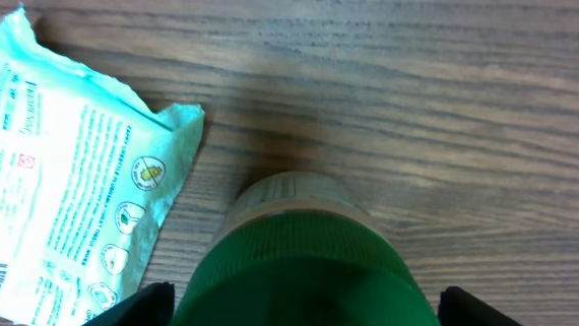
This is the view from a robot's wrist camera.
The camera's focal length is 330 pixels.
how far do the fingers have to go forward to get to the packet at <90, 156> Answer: Estimated 3.7 cm.
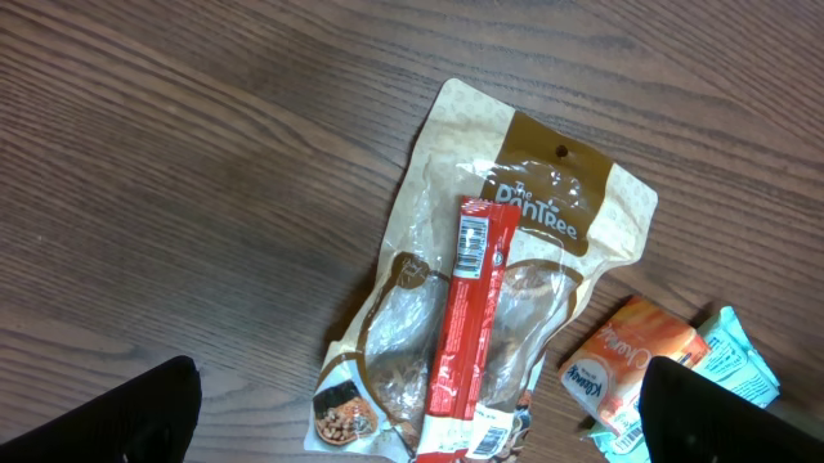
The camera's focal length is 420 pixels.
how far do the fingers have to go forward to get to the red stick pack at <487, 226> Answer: Estimated 13.0 cm.
